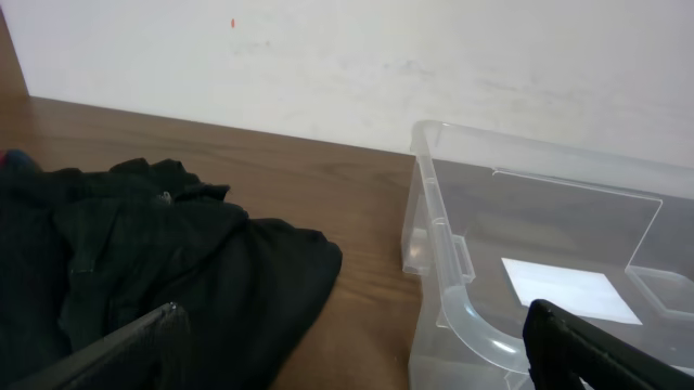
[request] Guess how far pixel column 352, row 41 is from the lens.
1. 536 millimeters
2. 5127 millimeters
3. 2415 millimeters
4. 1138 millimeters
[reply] 1
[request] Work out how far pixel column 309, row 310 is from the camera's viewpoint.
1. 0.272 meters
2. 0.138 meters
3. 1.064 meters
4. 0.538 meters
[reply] 1
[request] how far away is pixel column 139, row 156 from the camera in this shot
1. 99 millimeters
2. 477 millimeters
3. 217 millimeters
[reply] 2
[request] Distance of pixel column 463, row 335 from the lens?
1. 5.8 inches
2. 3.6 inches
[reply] 1
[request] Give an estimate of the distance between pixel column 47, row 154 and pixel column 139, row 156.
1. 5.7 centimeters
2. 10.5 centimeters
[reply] 2
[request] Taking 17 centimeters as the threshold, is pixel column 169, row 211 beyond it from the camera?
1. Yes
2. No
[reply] 1
